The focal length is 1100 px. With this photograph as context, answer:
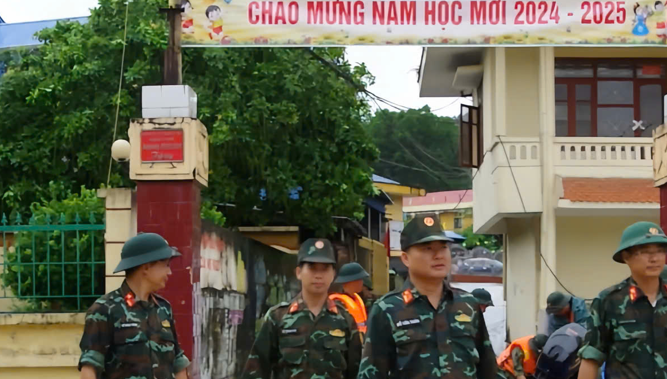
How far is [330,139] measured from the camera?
20.9 m

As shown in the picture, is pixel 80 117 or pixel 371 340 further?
pixel 80 117

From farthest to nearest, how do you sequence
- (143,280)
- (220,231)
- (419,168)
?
(419,168)
(220,231)
(143,280)

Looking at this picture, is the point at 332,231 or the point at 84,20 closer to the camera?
the point at 332,231

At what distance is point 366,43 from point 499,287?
111ft

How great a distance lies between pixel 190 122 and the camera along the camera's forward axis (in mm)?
11506

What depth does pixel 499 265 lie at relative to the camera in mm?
54315

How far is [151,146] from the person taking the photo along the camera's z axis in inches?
449

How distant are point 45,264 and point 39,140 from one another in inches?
318

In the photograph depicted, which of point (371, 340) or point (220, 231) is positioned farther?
point (220, 231)

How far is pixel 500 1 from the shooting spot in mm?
11561

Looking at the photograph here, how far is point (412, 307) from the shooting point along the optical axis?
16.0ft

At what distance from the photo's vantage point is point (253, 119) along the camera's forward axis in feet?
62.8

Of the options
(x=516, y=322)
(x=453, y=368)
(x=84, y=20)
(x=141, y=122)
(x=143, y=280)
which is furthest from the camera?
(x=84, y=20)

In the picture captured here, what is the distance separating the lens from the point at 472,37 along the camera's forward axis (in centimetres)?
1152

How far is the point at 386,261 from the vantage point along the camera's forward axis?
1613 inches

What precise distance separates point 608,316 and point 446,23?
6406mm

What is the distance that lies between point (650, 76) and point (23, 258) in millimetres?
12775

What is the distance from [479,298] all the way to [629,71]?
52.4 feet

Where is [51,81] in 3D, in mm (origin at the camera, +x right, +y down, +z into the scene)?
(-4803, -1823, 19298)

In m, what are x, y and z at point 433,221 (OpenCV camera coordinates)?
(0.44, 0.14, 4.84)

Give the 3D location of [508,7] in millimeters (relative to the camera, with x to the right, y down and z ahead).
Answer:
(1830, -1900, 11568)

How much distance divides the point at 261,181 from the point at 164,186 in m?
8.71
